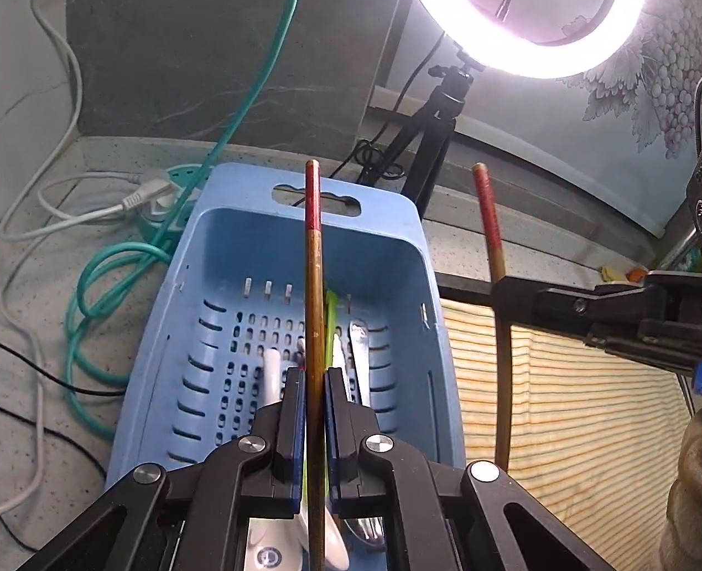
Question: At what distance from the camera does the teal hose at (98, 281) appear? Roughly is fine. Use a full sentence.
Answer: The camera is separated from the teal hose at (98, 281) by 24 cm.

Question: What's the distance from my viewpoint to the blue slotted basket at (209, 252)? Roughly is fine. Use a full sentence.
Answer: The depth of the blue slotted basket at (209, 252) is 24 cm.

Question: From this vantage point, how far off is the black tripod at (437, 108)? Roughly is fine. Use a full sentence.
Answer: Seen from the camera, the black tripod at (437, 108) lies at a depth of 27 cm.

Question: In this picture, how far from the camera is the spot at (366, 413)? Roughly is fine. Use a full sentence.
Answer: The z-distance from the camera to the spot at (366, 413) is 10 cm.

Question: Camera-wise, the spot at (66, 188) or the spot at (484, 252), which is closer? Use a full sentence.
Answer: For the spot at (66, 188) versus the spot at (484, 252), closer to the camera is the spot at (66, 188).

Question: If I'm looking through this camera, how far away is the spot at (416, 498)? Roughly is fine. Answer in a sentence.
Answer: The camera's distance to the spot at (416, 498) comes out to 6 cm.

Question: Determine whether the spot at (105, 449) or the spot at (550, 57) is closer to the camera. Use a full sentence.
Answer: Comparing how far the spot at (105, 449) and the spot at (550, 57) are from the camera, the nearer is the spot at (105, 449).

